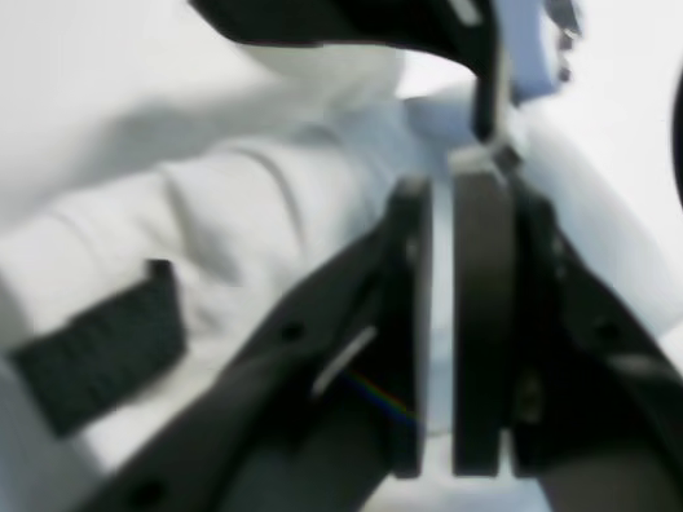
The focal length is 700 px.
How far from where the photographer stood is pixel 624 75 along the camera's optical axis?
0.31m

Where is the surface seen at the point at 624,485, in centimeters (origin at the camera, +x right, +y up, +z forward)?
(3.0, -2.4, 7.0)

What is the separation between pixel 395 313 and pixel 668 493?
0.132 feet

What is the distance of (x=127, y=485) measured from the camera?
66mm

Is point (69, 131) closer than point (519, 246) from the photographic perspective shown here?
No

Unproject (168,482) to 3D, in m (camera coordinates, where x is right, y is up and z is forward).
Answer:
(-0.015, -0.020, 0.066)

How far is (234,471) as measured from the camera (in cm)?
6.6

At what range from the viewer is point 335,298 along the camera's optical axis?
9.1 centimetres

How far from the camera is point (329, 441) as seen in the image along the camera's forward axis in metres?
0.08

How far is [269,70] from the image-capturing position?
0.27m

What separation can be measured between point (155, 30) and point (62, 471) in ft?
0.50

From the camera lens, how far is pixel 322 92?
10.49 inches

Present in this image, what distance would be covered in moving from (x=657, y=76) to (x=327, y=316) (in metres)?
0.29

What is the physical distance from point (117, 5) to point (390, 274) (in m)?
0.21

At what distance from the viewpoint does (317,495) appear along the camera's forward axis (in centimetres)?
8.4
